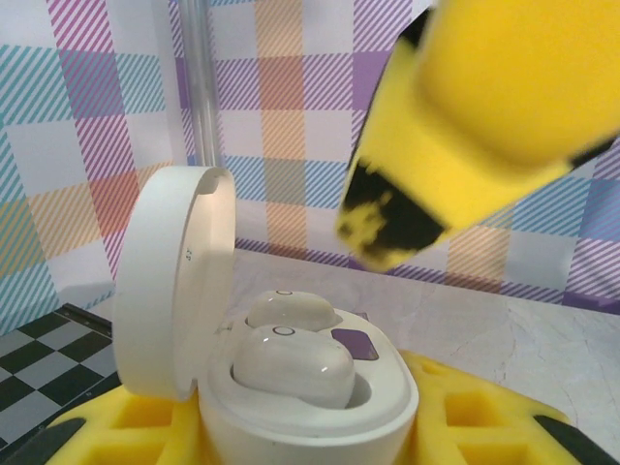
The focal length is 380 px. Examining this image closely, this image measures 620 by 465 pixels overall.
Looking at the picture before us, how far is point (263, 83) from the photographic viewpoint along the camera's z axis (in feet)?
2.237

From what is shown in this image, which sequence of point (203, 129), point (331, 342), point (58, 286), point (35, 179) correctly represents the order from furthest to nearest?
point (203, 129), point (58, 286), point (35, 179), point (331, 342)

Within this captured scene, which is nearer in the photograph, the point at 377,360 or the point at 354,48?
the point at 377,360

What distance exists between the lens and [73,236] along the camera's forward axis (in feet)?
1.773

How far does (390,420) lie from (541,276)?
2.118ft

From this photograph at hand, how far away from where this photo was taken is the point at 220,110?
0.737 metres

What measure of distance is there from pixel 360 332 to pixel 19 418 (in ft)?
1.170

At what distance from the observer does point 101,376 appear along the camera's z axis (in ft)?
1.149

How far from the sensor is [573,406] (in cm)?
35.7

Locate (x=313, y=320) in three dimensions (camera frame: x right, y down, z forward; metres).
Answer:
(0.002, 0.019, 0.083)

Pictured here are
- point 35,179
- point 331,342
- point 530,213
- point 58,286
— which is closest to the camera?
point 331,342

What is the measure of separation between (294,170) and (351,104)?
0.161 m

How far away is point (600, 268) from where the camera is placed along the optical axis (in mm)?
554

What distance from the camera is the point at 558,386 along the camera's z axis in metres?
0.382

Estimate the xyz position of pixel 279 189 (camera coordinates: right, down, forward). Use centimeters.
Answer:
(-4.9, -8.6, 74.3)

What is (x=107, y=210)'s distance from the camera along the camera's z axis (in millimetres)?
587

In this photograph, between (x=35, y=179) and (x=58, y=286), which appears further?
(x=58, y=286)

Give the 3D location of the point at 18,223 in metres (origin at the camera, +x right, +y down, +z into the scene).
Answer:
(-0.358, -0.013, 0.472)

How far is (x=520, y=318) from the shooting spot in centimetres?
49.5

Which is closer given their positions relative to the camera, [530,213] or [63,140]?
[63,140]

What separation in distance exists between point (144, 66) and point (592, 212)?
719 mm

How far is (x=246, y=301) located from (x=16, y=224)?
0.307 metres

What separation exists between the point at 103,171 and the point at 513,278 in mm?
665
